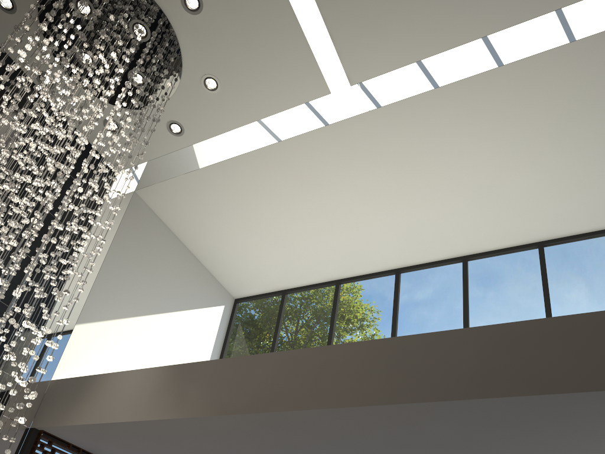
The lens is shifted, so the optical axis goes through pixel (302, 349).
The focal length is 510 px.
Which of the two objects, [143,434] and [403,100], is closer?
[143,434]

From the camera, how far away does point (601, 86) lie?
173 inches

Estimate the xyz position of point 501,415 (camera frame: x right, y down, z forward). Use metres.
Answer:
(1.20, 0.40, 3.07)

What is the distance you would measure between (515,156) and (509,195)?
0.51 meters

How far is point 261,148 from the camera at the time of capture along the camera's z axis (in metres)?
5.46

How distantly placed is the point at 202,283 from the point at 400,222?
2.93 m

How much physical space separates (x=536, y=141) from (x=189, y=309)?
15.0 feet

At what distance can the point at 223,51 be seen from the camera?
15.1ft

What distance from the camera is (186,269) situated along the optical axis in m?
7.02

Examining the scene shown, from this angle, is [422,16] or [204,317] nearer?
[422,16]

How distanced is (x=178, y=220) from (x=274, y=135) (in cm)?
195

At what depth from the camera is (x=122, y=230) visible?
6030 millimetres

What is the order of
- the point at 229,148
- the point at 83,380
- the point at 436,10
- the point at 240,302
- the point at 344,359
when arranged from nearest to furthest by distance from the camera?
the point at 344,359
the point at 436,10
the point at 83,380
the point at 229,148
the point at 240,302

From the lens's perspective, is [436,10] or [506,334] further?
[436,10]

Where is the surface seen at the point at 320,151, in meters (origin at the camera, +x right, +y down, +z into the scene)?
(0.19, -2.10, 5.38)

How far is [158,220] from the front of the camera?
6619 mm

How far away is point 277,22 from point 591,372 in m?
3.75

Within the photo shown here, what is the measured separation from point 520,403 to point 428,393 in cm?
52

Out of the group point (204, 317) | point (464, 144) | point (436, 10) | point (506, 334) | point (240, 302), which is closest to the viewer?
point (506, 334)

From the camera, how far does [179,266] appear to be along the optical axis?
6896 mm

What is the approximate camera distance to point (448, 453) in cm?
372

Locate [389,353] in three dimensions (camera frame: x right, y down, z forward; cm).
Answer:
(58, 2, 337)

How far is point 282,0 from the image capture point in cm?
418
